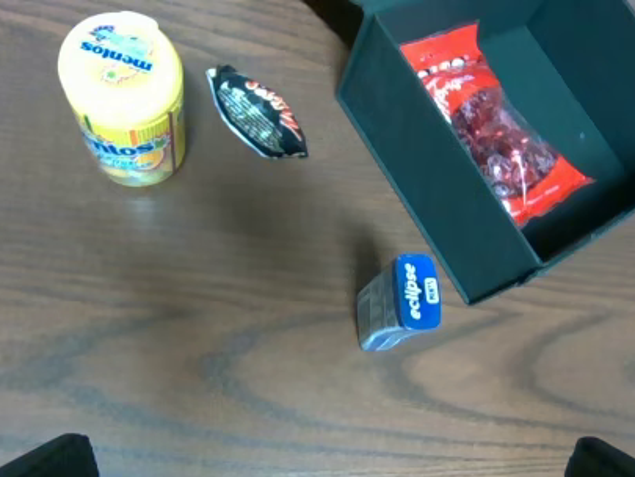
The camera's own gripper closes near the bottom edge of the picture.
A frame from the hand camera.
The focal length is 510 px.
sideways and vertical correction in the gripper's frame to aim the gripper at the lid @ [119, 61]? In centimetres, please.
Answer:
9.6 centimetres left, 6.1 centimetres up
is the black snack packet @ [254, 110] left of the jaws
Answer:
Yep
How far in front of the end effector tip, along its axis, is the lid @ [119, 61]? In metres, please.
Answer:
~0.186 metres
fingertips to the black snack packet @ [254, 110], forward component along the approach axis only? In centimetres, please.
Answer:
~27.6 centimetres
